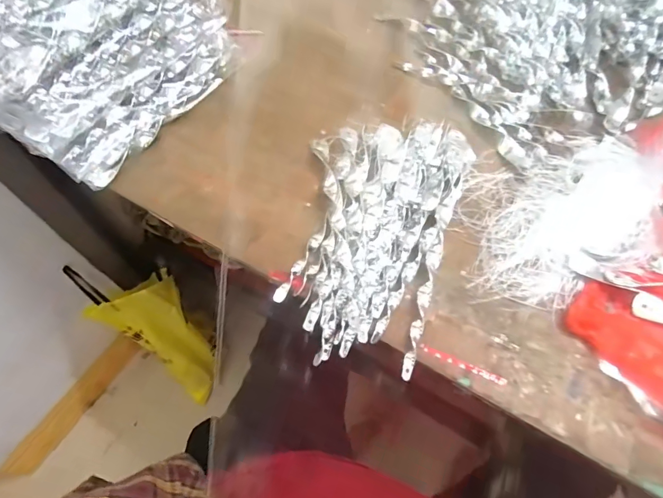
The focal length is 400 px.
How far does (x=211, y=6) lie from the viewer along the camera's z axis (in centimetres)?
58.4

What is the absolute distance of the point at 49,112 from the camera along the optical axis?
45.7 cm

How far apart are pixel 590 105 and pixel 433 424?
32.30 inches

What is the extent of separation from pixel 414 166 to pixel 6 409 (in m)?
0.972

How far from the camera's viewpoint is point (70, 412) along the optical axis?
39.31 inches

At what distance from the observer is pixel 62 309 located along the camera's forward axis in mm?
863

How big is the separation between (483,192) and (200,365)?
0.870 meters

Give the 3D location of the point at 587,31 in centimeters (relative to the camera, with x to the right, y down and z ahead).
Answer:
(40.8, -34.7, 64.4)

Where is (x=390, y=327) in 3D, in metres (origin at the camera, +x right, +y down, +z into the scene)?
(0.064, 0.084, 0.435)

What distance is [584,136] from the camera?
22.65 inches

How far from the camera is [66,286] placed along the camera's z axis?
2.789 feet

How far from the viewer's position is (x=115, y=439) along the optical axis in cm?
103.3

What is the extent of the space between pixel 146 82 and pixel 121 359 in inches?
29.14

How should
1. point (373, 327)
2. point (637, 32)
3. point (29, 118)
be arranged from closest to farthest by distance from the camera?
point (373, 327), point (29, 118), point (637, 32)

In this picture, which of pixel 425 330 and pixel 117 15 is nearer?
pixel 425 330

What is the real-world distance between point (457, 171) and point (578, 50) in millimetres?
336

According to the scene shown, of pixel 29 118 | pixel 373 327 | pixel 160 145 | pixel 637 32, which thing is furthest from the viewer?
pixel 637 32

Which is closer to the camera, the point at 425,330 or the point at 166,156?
the point at 425,330

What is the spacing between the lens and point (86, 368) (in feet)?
3.121

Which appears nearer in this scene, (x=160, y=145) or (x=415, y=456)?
(x=160, y=145)

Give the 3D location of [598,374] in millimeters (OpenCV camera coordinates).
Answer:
(262, 124, 397)

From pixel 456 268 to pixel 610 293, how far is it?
16.3 centimetres

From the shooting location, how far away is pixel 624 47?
25.50 inches
